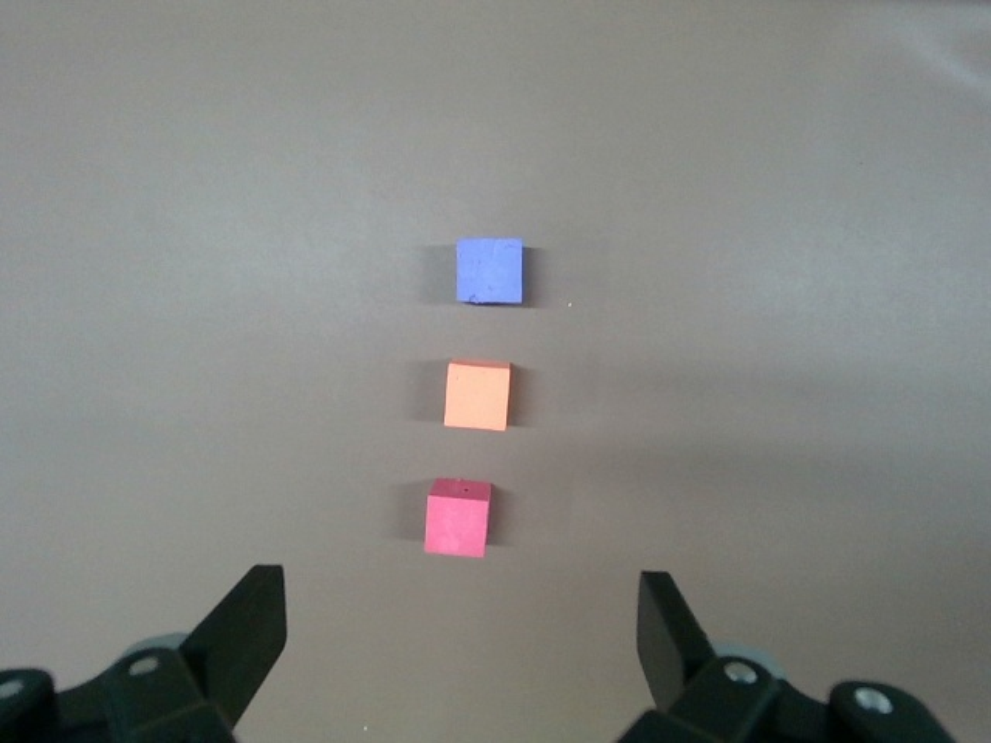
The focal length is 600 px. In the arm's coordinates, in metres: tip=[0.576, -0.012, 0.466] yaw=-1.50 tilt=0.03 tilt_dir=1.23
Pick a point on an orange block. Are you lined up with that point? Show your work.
Orange block: pixel (476, 383)
Spot straight below the gripper: (501, 410)
Gap right in the image ≈ -0.023 m
Gap up in the image ≈ 0.027 m
Image right, in the arm's axes = (cos(yaw), sin(yaw)) = (cos(-1.50), sin(-1.50)) = (0.071, -0.997)
Image up, in the arm's axes = (-sin(yaw), cos(yaw)) = (0.997, 0.071)
Move = gap right × image right + gap up × image up = -0.023 × (0.071, -0.997) + 0.027 × (0.997, 0.071) = (0.025, 0.025) m
Target = tip + move = (0.576, -0.012) + (0.025, 0.025) = (0.601, 0.013) m
Length of the move = √(0.025² + 0.025²) = 0.035 m
Lined up (within 0.02 m)? 0.035 ≥ 0.02, so no
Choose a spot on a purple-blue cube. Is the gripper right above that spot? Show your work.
Purple-blue cube: pixel (490, 262)
Spot straight below the gripper: (501, 410)
Gap right in the image ≈ -0.007 m
Gap up in the image ≈ 0.140 m
Image right, in the arm's axes = (cos(yaw), sin(yaw)) = (cos(-1.50), sin(-1.50)) = (0.071, -0.997)
Image up, in the arm's axes = (-sin(yaw), cos(yaw)) = (0.997, 0.071)
Move = gap right × image right + gap up × image up = -0.007 × (0.071, -0.997) + 0.140 × (0.997, 0.071) = (0.139, 0.017) m
Target = tip + move = (0.576, -0.012) + (0.139, 0.017) = (0.715, 0.005) m
Length of the move = √(0.139² + 0.017²) = 0.140 m
Lined up (within 0.02 m)? 0.140 ≥ 0.02, so no
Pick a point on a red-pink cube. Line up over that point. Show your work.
Red-pink cube: pixel (456, 502)
Spot straight below the gripper: (501, 410)
Gap right in the image ≈ -0.048 m
Gap up in the image ≈ -0.092 m
Image right, in the arm's axes = (cos(yaw), sin(yaw)) = (cos(-1.50), sin(-1.50)) = (0.071, -0.997)
Image up, in the arm's axes = (-sin(yaw), cos(yaw)) = (0.997, 0.071)
Move = gap right × image right + gap up × image up = -0.048 × (0.071, -0.997) + (-0.092) × (0.997, 0.071) = (-0.095, 0.041) m
Target = tip + move = (0.576, -0.012) + (-0.095, 0.041) = (0.481, 0.029) m
Length of the move = √((-0.095)² + 0.041²) = 0.103 m
Lined up before the move (within 0.02 m)? 0.103 ≥ 0.02, so no
